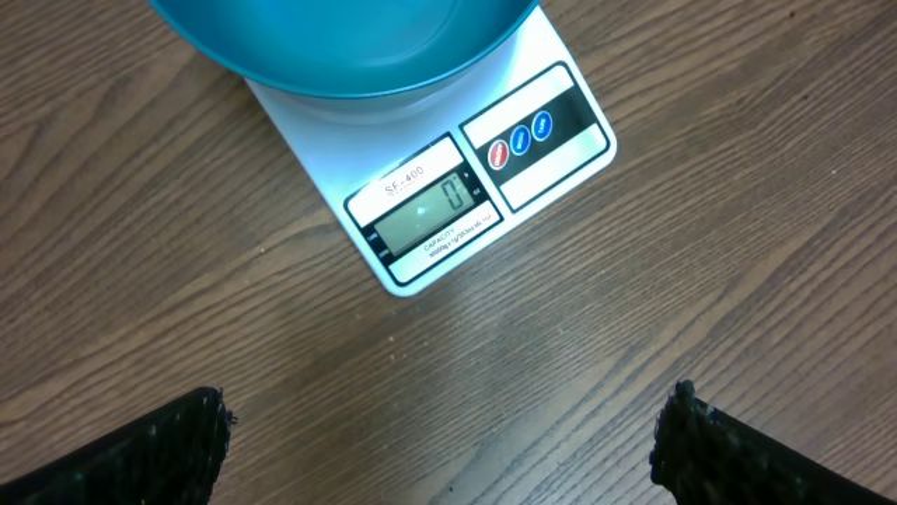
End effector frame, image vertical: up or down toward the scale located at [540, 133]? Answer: up
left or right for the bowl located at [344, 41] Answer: left
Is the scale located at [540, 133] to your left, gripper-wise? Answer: no
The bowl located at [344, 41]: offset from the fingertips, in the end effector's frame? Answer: 5.4 cm left, then 6.8 cm up, then 18.3 cm forward
